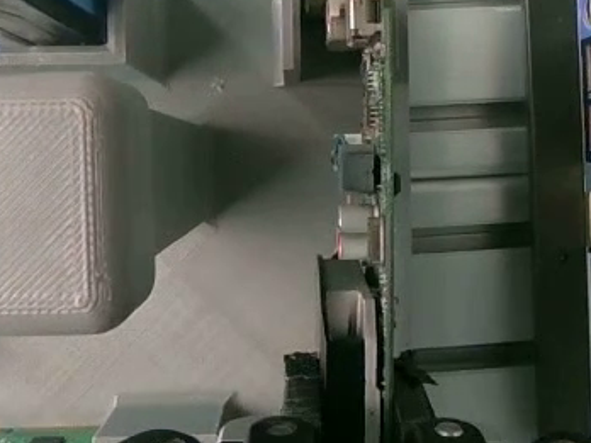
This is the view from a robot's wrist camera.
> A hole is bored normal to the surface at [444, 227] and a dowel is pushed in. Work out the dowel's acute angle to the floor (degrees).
90
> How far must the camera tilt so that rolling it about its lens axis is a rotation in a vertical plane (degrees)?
86
